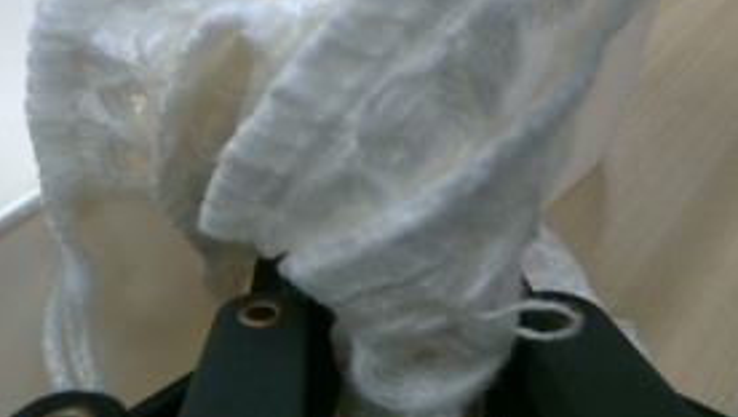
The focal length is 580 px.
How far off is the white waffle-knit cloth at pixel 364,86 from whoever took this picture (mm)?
61 millimetres
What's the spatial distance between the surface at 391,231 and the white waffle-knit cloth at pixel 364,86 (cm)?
1.6 centimetres
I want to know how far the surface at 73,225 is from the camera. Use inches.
3.7 inches
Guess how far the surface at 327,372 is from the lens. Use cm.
7.7 centimetres
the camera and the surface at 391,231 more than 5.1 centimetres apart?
yes
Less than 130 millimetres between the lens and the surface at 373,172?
yes
